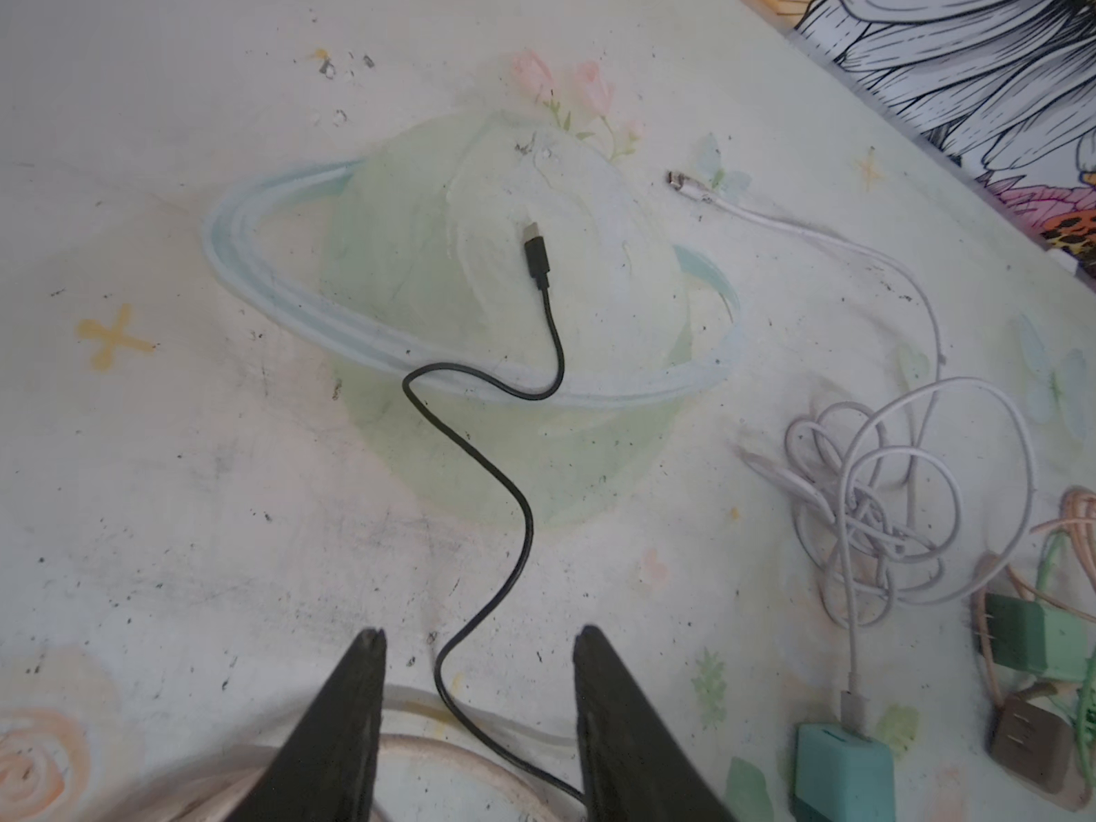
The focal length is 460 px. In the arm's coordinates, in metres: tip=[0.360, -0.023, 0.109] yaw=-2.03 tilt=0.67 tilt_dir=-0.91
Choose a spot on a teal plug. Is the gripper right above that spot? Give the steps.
Teal plug: at (844, 765)
Spot straight below the gripper: (402, 557)
Gap right in the picture ≈ 0.215 m
Gap up in the picture ≈ -0.103 m
Picture right, in the arm's axes = (cos(yaw), sin(yaw)) = (cos(-2.03), sin(-2.03)) = (-0.443, -0.896)
Picture up, in the arm's axes = (-sin(yaw), cos(yaw)) = (0.896, -0.443)
Move = gap right × picture right + gap up × picture up = 0.215 × (-0.443, -0.896) + (-0.103) × (0.896, -0.443) = (-0.188, -0.147) m
New position = tip + move = (0.360, -0.023) + (-0.188, -0.147) = (0.172, -0.170) m
Distance to move = √((-0.188)² + (-0.147)²) = 0.239 m
Lined up (within 0.02 m)? 0.239 ≥ 0.02, so no
